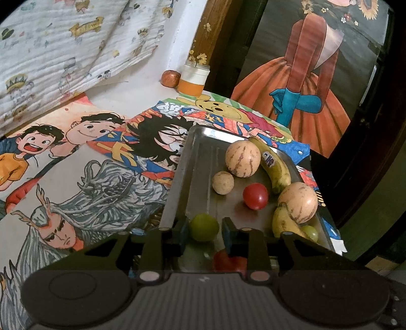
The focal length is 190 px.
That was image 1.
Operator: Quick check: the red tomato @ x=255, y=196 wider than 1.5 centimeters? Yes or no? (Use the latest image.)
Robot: Yes.
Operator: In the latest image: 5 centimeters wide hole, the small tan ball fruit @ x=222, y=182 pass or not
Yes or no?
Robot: Yes.
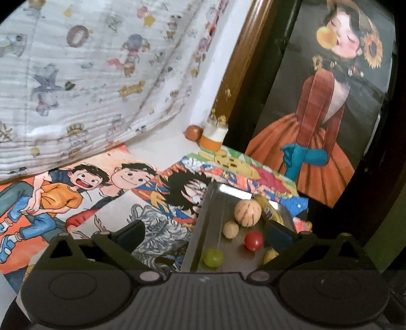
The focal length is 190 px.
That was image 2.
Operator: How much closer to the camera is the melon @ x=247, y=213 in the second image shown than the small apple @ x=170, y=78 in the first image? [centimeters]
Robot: 21.8
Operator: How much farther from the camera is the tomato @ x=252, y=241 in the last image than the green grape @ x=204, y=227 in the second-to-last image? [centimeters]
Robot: 12.8
